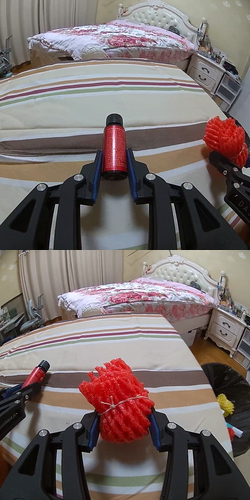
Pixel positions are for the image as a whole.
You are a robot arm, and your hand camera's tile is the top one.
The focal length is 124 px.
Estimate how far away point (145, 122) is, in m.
0.17
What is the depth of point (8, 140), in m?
0.13
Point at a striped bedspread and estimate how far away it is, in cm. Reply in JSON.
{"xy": [71, 100], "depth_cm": 19.5}
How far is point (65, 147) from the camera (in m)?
0.14
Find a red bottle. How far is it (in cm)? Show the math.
Position in the image: (114, 148)
Edge pixels: (103, 147), (126, 147)
Size in the image = 126 − 103 = 23 px
Real size ≈ 2.1 cm
Distance from the camera = focal length × real size ÷ size in the image = 124 × 2.1 ÷ 23 = 11.3 cm
